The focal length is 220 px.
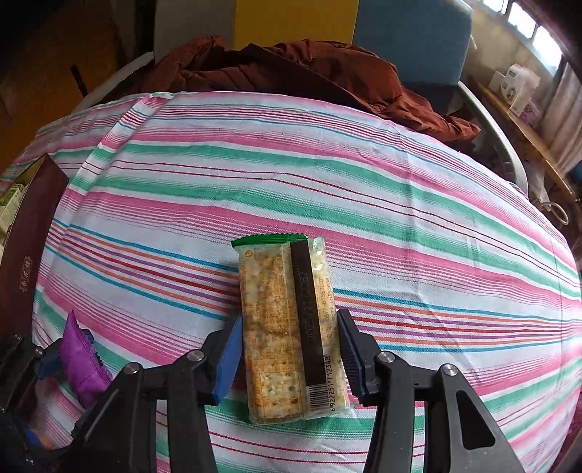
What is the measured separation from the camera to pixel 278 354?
0.101m

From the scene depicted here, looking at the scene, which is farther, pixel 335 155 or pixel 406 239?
pixel 335 155

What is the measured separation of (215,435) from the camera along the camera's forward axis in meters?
0.092

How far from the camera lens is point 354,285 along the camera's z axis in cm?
13.5

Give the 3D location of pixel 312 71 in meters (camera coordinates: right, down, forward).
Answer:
(0.033, -0.263, 0.240)

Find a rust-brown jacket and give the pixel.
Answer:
(291, 66)

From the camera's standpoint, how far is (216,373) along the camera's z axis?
7.0 centimetres

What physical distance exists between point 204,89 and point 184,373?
0.383 metres

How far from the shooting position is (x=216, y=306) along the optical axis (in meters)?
0.124

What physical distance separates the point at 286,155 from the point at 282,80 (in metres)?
0.202

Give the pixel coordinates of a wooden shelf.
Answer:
(527, 145)

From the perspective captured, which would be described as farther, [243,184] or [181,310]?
[243,184]

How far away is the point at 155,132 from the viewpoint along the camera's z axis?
0.182 m

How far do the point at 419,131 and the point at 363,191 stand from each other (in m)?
0.171

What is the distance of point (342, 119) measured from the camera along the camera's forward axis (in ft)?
0.659

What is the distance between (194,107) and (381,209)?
0.763ft

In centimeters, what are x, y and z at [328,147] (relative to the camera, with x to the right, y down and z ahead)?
(3.4, -9.4, 17.9)

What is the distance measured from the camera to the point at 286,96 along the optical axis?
21.6cm

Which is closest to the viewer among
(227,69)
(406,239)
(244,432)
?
(244,432)
